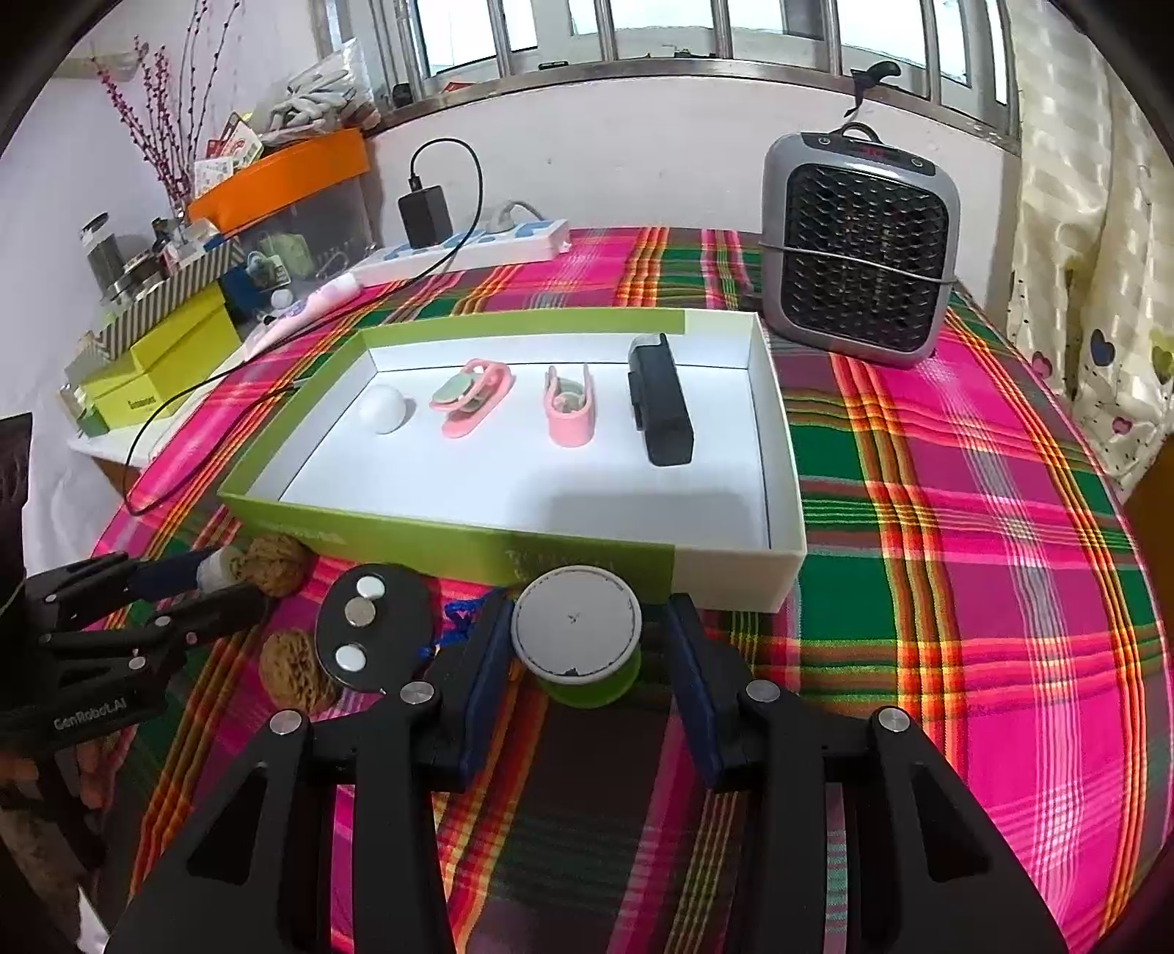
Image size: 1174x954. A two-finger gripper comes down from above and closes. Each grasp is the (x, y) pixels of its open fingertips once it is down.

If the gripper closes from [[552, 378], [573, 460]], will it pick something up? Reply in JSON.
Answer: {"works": true}

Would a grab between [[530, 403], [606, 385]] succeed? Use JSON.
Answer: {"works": true}

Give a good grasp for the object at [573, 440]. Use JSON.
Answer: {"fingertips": [[525, 422], [618, 420]]}

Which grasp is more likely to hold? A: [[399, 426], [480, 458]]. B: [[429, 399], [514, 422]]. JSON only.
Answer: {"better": "B", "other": "slips"}

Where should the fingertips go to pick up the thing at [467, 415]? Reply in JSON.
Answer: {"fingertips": [[428, 414], [514, 409]]}

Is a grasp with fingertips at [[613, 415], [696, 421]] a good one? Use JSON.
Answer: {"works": true}

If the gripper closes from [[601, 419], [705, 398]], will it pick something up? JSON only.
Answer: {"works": true}

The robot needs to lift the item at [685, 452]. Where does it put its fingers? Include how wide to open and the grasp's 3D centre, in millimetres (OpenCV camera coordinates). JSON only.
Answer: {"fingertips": [[608, 416], [698, 407]], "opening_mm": 42, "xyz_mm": [32, -37, 201]}

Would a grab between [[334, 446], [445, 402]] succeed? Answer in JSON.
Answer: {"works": true}

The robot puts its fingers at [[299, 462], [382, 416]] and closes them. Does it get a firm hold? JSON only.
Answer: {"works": false, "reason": "finger_hits_object"}

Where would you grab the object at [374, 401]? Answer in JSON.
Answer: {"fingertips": [[344, 445], [434, 400]]}

